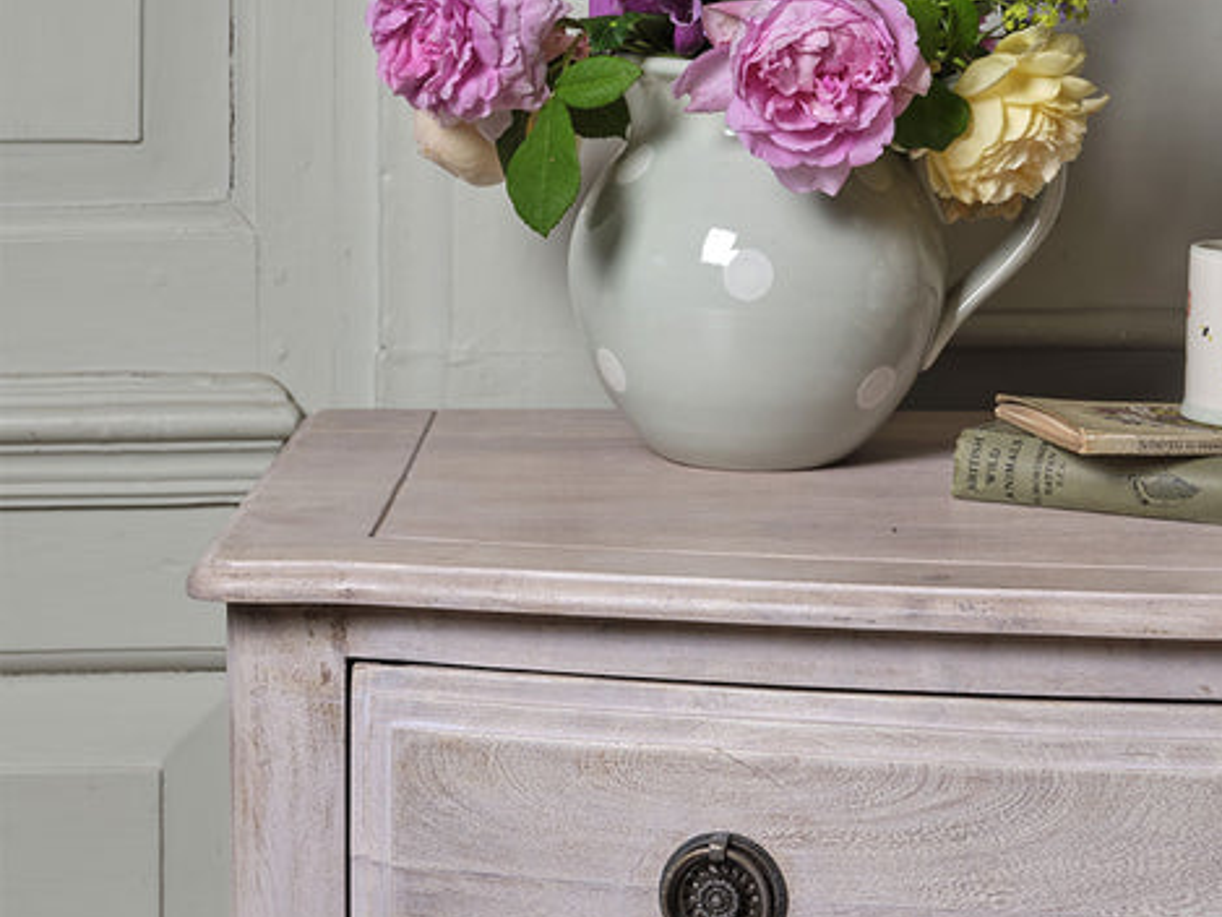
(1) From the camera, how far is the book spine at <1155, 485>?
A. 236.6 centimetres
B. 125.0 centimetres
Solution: B
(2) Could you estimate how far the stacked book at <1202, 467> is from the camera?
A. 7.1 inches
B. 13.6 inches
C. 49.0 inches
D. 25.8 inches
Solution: C
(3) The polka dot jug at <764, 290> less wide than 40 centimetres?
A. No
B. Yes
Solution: B
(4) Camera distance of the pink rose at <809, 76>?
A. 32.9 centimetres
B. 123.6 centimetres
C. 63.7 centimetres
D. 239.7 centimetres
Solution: B
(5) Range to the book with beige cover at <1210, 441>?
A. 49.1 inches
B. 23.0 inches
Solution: A
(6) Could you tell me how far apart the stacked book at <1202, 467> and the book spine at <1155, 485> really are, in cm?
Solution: 1.9 centimetres.
